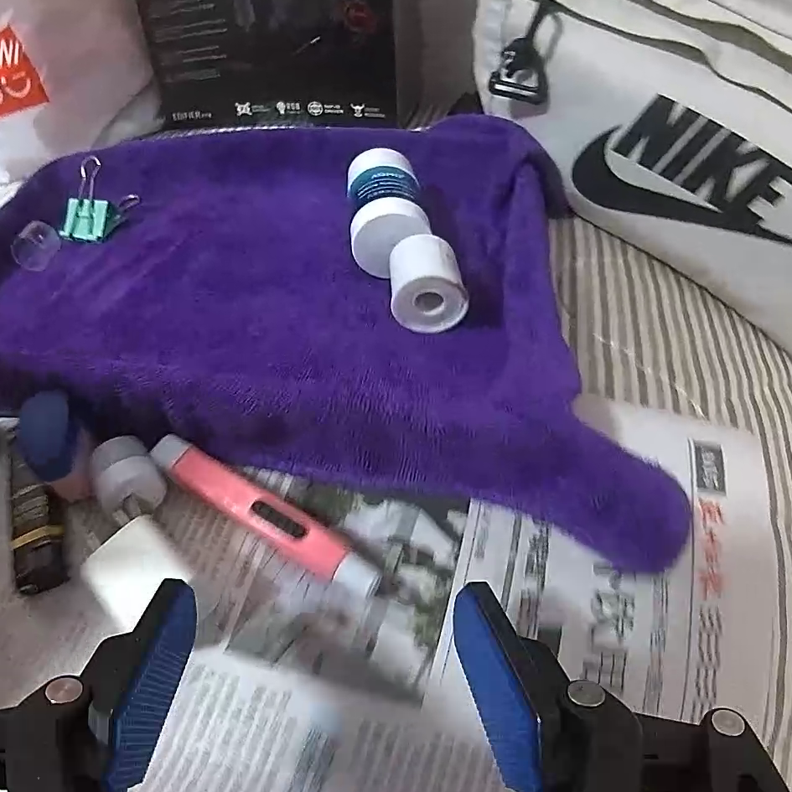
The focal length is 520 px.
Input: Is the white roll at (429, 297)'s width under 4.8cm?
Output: Yes.
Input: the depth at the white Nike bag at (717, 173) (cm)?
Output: It's about 16.0cm away.
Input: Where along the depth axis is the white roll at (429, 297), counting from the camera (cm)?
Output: Maybe 19.1cm.
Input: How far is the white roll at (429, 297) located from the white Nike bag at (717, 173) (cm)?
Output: approx 16.2cm
